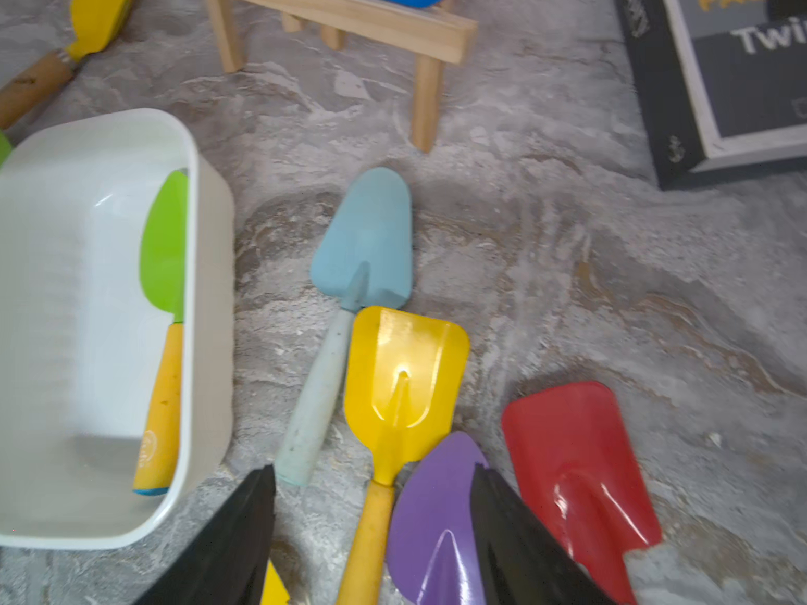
To move the yellow handle at (161, 437) onto the spot of the red shovel by the shortest path, which way does it go in the image, right or left? right
If an ultrasonic sensor beside the lens pinged both, which echo would return first: the wooden handle at (43, 78) or the red shovel? the red shovel
To set a block down between the red shovel and the yellow handle at (161, 437) in the image, which side of the red shovel should it go on, left or right? left
To blur out the part of the box at (762, 96) for privacy, which half of the image can stay sharp, right or left? left
If the two objects were actually the same size, which would look smaller in the image, the red shovel or the wooden handle at (43, 78)? the wooden handle
Suppose a robot must pull the box at (762, 96), not push it, so it lines up with the image centre. Which side of the box at (762, 96) should the gripper hold, left or right? left
